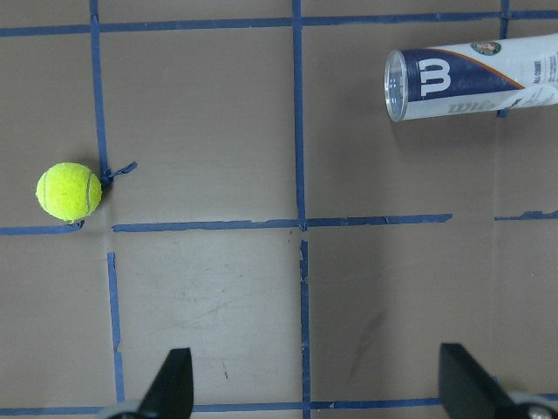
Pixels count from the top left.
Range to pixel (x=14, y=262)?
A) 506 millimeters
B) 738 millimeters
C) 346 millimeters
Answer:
A) 506 millimeters
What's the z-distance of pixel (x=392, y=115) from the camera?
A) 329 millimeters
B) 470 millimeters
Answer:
B) 470 millimeters
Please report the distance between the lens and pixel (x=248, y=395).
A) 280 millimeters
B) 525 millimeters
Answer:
B) 525 millimeters
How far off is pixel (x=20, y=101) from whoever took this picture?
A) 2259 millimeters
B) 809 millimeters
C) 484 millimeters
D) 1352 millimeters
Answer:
C) 484 millimeters
